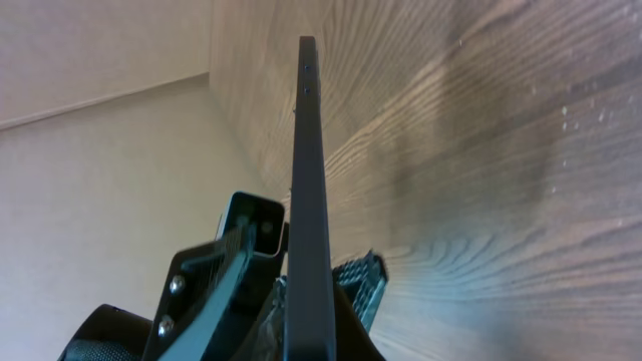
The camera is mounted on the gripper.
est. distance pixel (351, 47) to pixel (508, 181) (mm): 209
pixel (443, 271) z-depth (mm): 395
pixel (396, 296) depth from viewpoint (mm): 525
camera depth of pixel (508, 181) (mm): 271
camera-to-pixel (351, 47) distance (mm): 357
